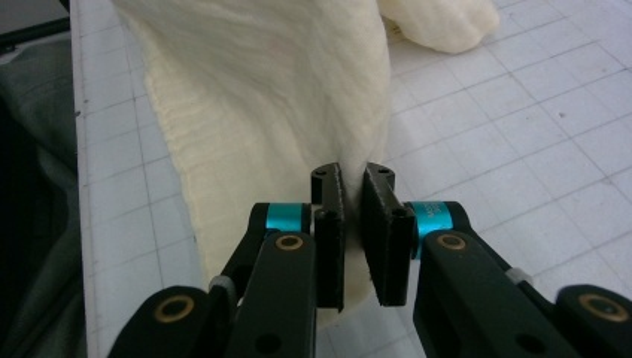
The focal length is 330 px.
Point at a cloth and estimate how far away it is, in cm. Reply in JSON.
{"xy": [446, 26], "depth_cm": 14.6}
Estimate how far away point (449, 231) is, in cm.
7.0
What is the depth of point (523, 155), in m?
0.13
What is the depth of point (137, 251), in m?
0.12
